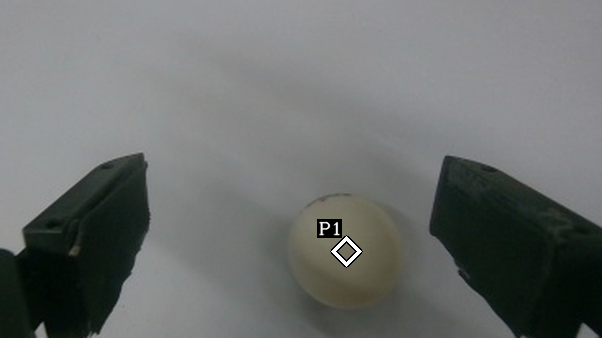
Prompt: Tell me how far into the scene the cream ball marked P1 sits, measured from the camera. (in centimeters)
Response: around 11.4 centimetres

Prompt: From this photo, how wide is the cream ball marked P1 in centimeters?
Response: around 3.8 centimetres

